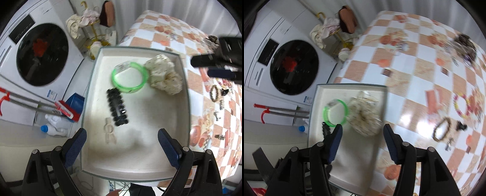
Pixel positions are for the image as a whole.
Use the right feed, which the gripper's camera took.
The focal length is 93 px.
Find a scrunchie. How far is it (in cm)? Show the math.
Position in the image: (365, 115)
Edges: (359, 91), (367, 136)
Size in pixels = √((367 − 359)² + (136 − 91)²) = 46 px
Physical size ≈ 10.2 cm
Distance from the camera = focal length × physical size ÷ size in pixels = 93 × 10.2 ÷ 46 = 20.6 cm
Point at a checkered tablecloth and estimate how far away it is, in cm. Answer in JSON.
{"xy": [410, 75], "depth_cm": 21.0}
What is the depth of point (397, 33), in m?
0.245
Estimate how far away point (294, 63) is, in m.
0.554
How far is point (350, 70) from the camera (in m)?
0.271
